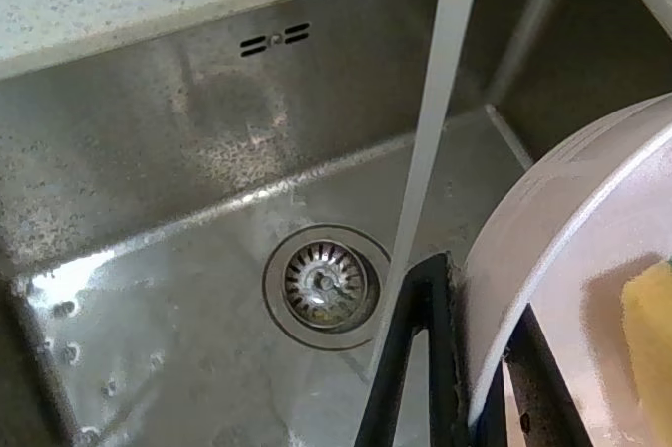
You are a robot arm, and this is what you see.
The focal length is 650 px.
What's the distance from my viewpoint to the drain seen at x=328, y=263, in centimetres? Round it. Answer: 57 cm.
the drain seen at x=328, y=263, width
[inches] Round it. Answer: 4 in.
